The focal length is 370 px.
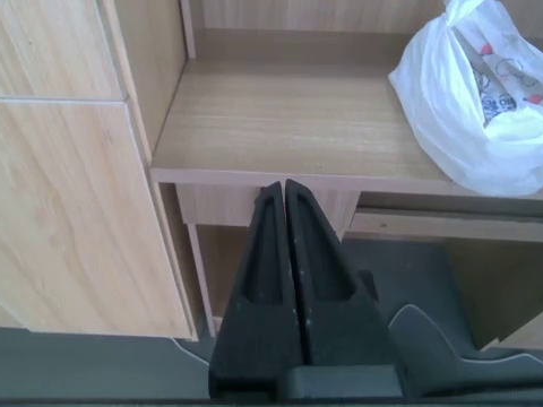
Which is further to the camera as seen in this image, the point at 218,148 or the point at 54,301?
the point at 54,301

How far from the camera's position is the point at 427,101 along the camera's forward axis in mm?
535

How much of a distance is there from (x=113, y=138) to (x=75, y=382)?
72.7 cm

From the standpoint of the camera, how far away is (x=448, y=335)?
107.6 cm

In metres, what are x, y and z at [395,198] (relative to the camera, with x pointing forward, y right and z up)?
(0.608, 0.194, 0.007)

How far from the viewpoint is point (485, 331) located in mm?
1026

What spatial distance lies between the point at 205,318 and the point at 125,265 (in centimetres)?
37.4

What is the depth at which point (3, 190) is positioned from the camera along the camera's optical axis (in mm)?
539

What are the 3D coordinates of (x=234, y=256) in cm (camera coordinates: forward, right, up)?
(102.0, -10.0, -14.5)

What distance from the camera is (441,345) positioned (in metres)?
1.057

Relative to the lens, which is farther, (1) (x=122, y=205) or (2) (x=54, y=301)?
(2) (x=54, y=301)

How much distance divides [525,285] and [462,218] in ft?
1.400

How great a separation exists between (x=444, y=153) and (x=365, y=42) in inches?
14.52

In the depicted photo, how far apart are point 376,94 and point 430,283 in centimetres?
72.8

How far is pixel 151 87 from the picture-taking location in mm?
506

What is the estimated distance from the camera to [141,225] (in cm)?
60.0

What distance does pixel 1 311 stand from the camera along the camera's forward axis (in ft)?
2.670

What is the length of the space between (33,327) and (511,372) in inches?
48.37

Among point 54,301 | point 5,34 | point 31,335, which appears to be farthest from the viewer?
point 31,335

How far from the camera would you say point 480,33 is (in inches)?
25.49

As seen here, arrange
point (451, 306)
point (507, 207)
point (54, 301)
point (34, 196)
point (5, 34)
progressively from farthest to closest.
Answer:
1. point (451, 306)
2. point (54, 301)
3. point (507, 207)
4. point (34, 196)
5. point (5, 34)

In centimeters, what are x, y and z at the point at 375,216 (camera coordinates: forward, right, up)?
(61.1, 16.3, -2.2)

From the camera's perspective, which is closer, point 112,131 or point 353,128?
point 112,131
